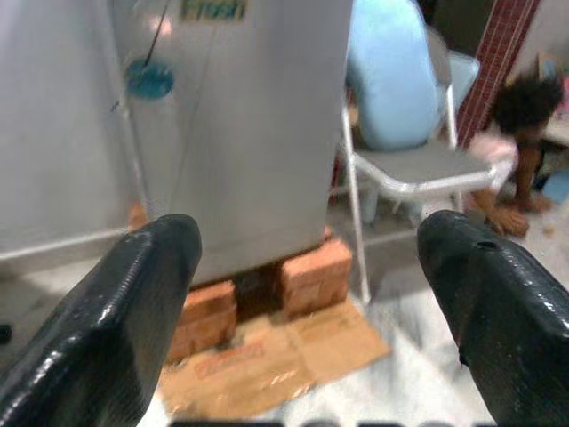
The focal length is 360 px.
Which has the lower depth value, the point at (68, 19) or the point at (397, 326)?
point at (68, 19)

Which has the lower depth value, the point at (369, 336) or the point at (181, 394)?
point at (181, 394)

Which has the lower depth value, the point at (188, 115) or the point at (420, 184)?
point at (188, 115)

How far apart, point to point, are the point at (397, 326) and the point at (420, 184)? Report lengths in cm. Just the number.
42.7

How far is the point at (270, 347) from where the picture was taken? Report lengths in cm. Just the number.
98.2

